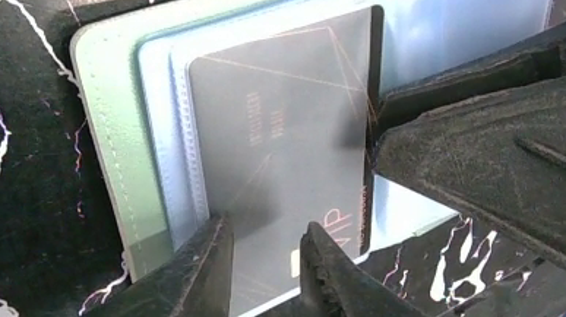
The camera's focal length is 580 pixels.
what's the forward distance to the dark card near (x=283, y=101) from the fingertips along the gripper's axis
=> In the gripper's forward direction, the gap from the tips to the dark card near (x=283, y=101) measures 2.2 cm.
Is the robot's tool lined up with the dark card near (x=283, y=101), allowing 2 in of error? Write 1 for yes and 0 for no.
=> 1
